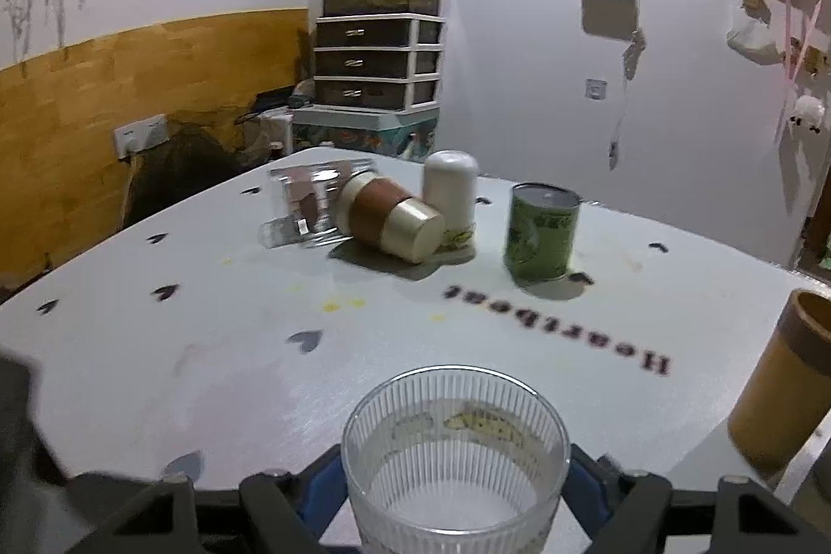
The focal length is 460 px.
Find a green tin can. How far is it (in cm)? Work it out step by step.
Pixel: (542, 233)
Opposite edges: (507, 230), (573, 242)
Span in pixels = √((573 - 507)² + (242 - 230)²) = 67 px
Physical span ≈ 6.6 cm
Depth = focal length × physical span / span in pixels = 460 × 6.6 / 67 = 45.3 cm
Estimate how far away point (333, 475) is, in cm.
11.8
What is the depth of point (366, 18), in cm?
97.1
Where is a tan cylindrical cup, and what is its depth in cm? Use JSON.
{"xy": [796, 378], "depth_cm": 23.3}
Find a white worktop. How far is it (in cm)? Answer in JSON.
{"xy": [511, 329], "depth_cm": 38.3}
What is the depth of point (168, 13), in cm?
79.7
